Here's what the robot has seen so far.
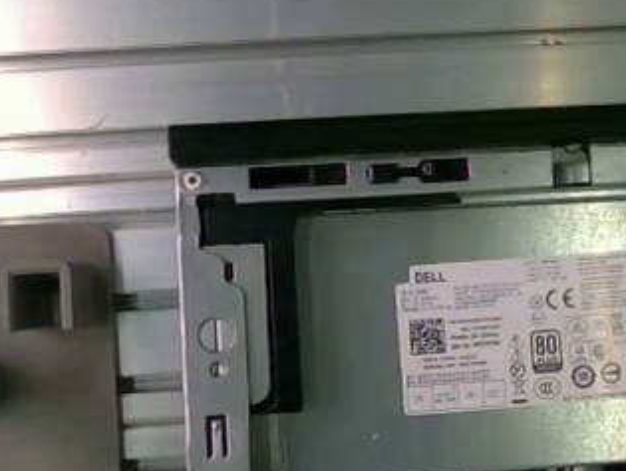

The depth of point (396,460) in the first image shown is 22.4 cm.
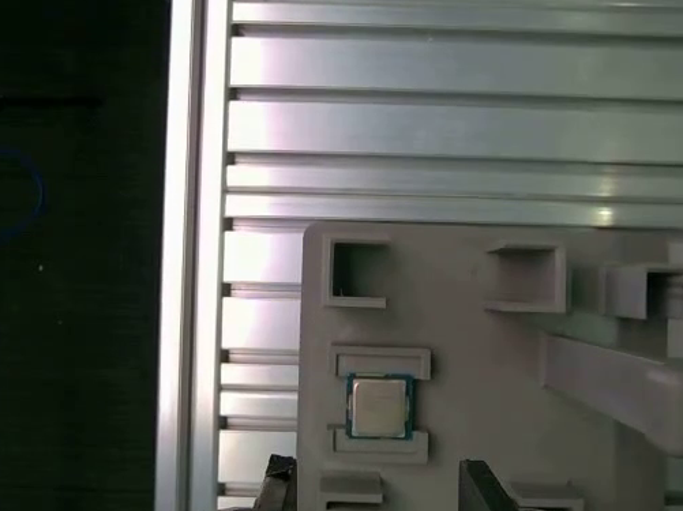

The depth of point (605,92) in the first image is 39.8 cm.
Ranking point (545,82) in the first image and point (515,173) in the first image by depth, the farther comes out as point (545,82) in the first image.
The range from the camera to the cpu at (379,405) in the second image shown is 30.1 cm.
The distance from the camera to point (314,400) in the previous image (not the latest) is 22.2 cm.
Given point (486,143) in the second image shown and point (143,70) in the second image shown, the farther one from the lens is point (143,70) in the second image shown.
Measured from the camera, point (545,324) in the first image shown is 22.8 cm away.
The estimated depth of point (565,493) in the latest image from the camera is 29.8 cm.
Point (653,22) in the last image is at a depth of 33.1 cm.
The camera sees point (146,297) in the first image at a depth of 37.8 cm.
